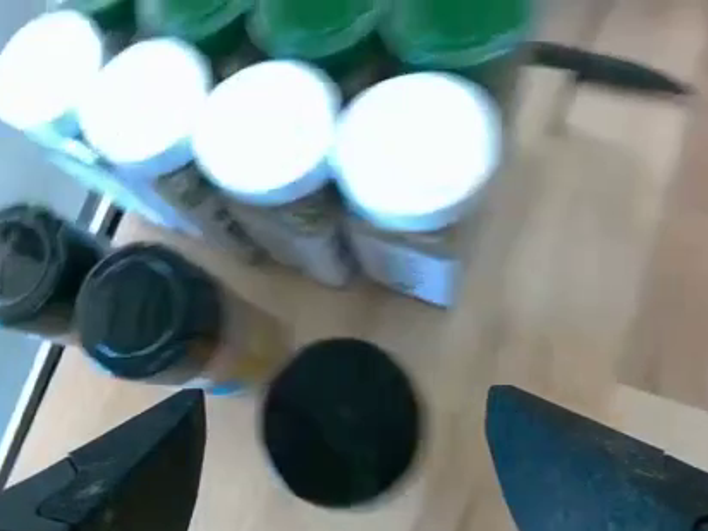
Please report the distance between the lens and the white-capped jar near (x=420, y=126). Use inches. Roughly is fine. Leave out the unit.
6

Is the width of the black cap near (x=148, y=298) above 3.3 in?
Nope.

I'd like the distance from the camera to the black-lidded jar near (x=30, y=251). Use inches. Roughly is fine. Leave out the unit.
7

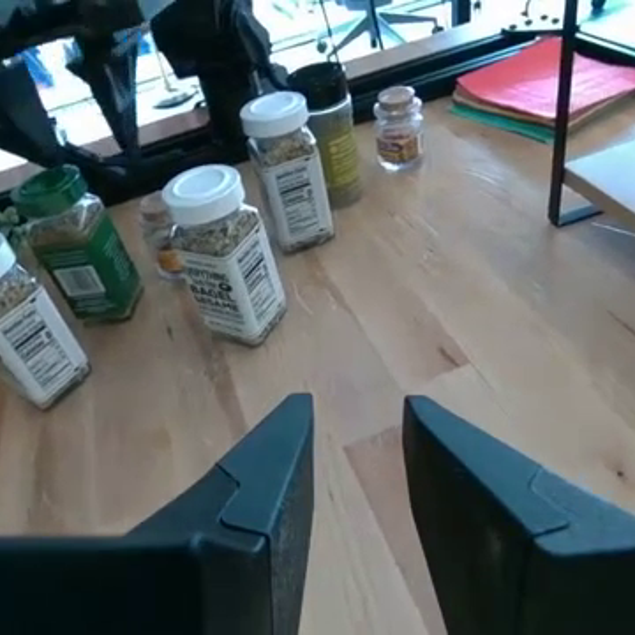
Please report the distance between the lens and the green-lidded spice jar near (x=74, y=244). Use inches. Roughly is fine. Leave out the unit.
15

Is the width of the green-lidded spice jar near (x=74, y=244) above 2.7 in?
Nope.

